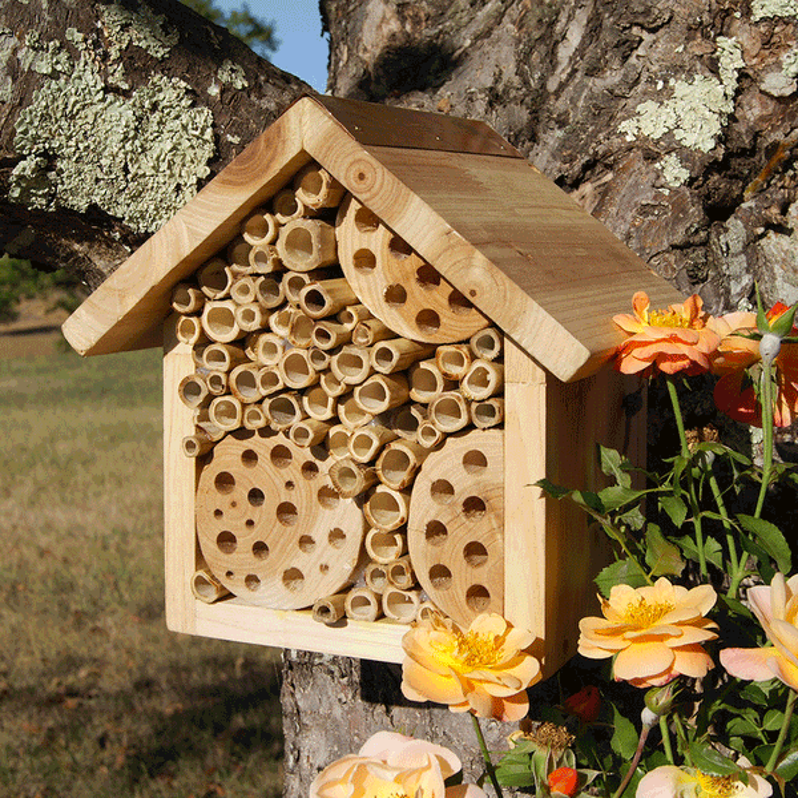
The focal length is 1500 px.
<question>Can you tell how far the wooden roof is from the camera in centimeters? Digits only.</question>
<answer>62.1</answer>
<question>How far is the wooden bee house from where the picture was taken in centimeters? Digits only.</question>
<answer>66.9</answer>
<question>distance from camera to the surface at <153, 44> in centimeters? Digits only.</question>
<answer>81.5</answer>
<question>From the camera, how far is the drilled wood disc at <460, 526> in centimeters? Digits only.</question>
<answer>66.1</answer>
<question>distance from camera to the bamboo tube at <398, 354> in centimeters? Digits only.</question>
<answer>65.2</answer>
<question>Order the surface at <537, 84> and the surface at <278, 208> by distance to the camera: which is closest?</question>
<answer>surface at <278, 208></answer>
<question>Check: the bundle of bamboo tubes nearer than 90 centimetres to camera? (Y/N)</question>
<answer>Y</answer>
